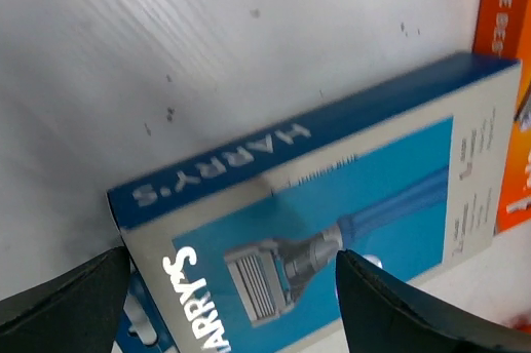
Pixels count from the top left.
### How much approach distance remains between the fingertips and the box at (387, 173), in millimetres? A rough figure will do. Format: JSON
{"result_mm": 43}

### Lateral offset, tool tip to the box at (387, 173), in millimetres? A rough figure will do. Format: JSON Positive means right.
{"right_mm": 65}

### From the jaws, how far left or right is the orange pack, in millimetres? A rough figure will do. Format: JSON Positive means right.
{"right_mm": 129}

